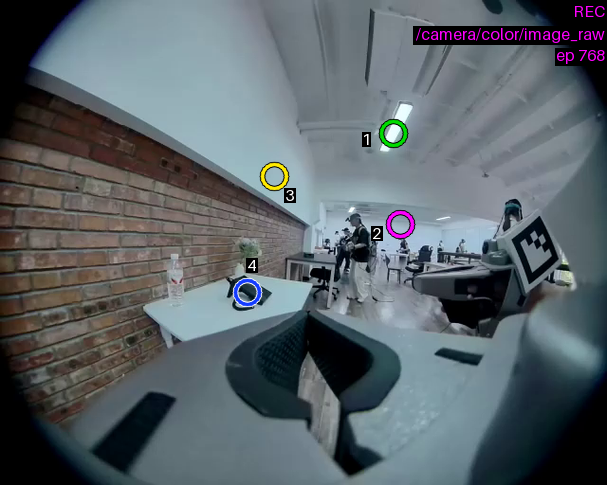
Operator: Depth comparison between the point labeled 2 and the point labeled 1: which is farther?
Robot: That's the point labeled 2.
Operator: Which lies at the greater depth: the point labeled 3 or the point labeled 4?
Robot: The point labeled 3 is the farther one.
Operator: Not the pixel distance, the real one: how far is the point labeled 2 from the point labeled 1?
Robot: Estimated: 3.89m.
